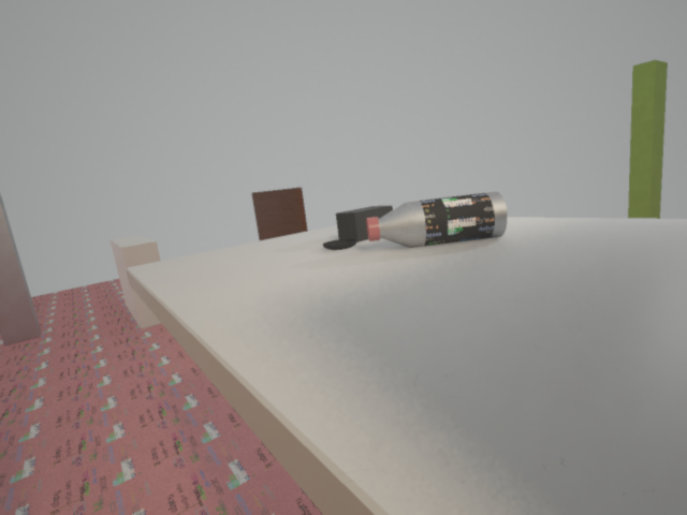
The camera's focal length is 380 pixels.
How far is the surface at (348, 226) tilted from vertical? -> around 0 deg
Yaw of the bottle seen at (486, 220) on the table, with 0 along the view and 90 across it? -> around 90 deg
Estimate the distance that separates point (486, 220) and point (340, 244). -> around 20.8 cm
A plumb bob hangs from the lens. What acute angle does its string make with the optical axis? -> around 79 deg
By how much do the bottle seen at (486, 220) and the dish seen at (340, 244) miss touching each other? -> around 3.7 cm
